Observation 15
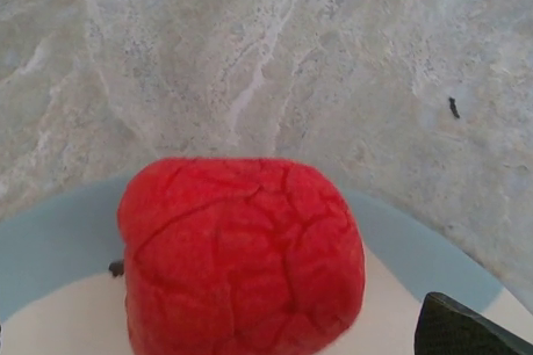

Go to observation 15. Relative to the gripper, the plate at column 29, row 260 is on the left.
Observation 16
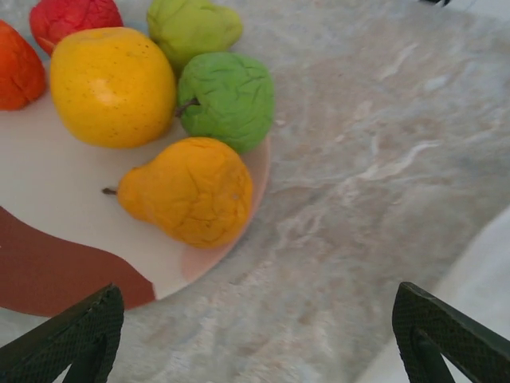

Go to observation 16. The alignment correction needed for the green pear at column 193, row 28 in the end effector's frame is 5 centimeters to the left and 8 centimeters up.
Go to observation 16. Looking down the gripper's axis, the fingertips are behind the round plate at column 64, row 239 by 10 centimeters.
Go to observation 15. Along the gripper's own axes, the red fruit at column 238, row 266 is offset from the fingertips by 1 centimeter to the right, 1 centimeter up and 0 centimeters forward.
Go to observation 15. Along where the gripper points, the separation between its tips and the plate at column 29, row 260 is 4 centimeters.
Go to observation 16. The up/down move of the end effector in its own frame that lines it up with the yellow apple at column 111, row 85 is 5 centimeters up.
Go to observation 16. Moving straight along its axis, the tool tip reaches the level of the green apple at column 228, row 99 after 12 centimeters.
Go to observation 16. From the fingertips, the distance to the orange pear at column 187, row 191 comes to 9 centimeters.
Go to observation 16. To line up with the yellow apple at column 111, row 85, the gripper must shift left.
